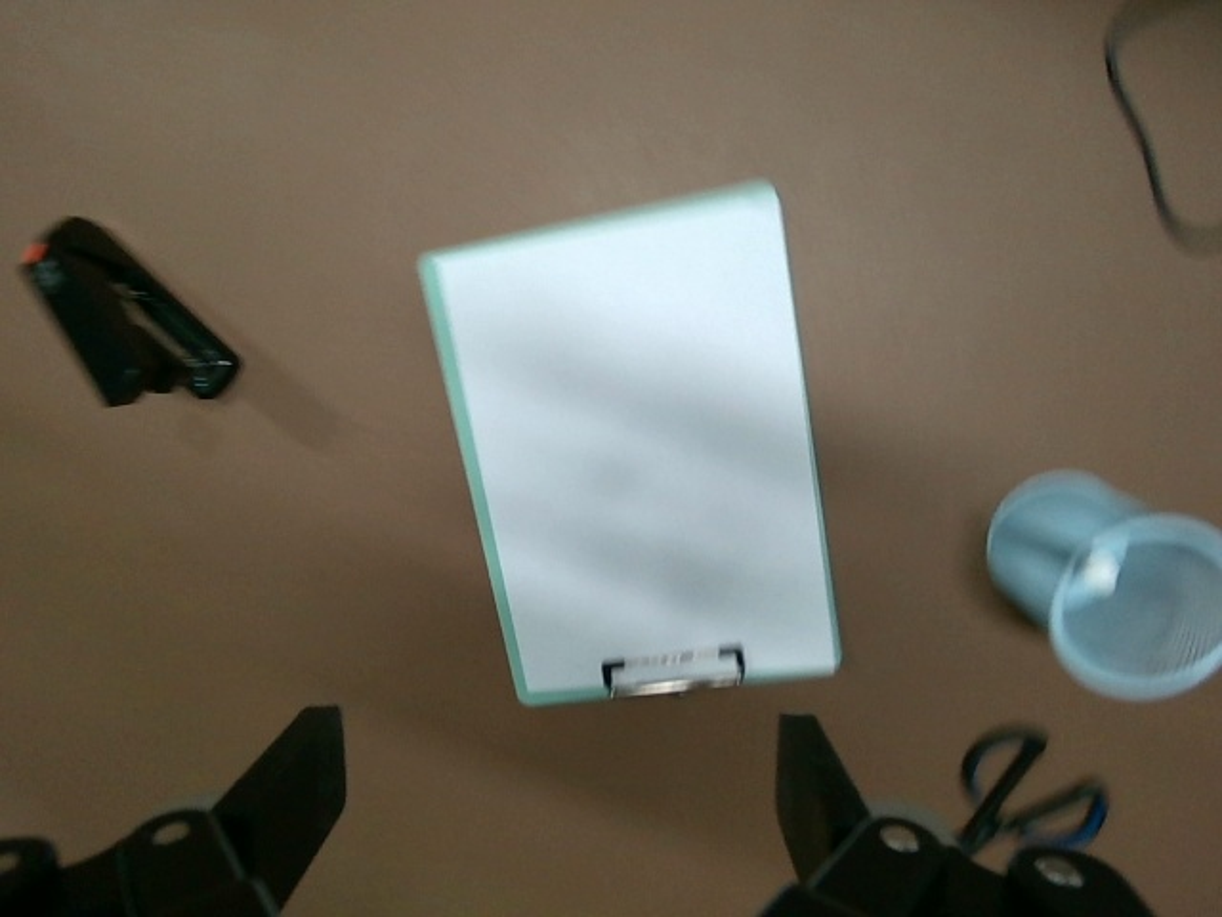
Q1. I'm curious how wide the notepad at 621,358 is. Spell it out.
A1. twenty-two centimetres

